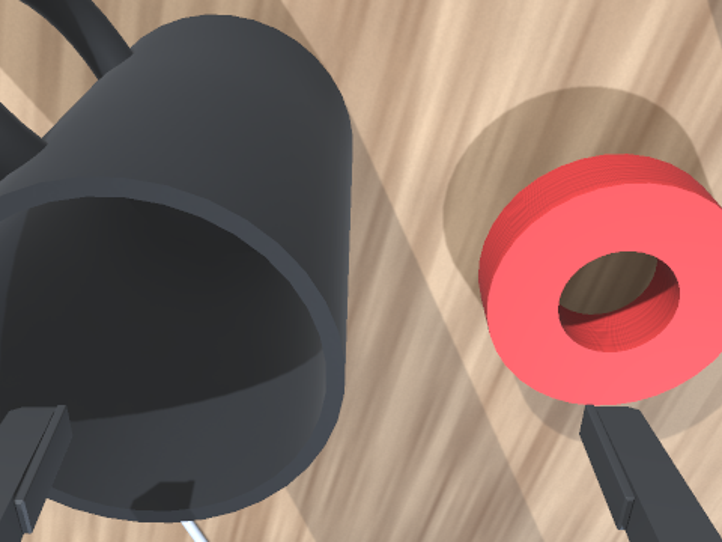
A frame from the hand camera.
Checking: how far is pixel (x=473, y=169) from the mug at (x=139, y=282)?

9.2 cm.

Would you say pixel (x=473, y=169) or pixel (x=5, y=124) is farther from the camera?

Pixel (x=473, y=169).

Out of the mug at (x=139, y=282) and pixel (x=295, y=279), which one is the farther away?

The mug at (x=139, y=282).

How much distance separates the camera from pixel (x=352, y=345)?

24.2 cm.

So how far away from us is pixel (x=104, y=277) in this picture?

18.6 cm.

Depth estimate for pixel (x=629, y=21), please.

19.3 cm.

